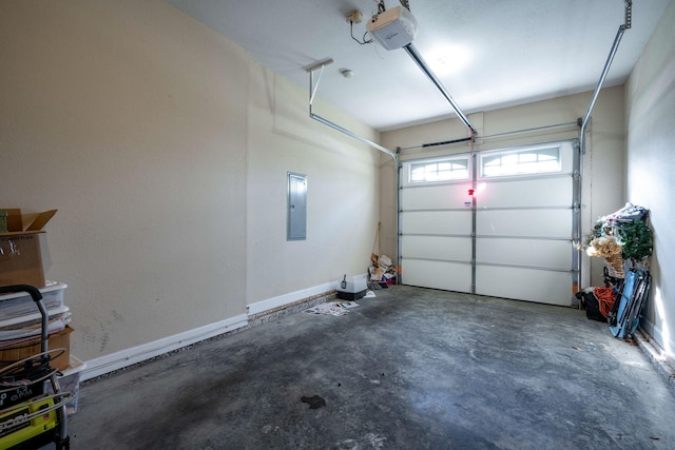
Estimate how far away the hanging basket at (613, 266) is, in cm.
328.1
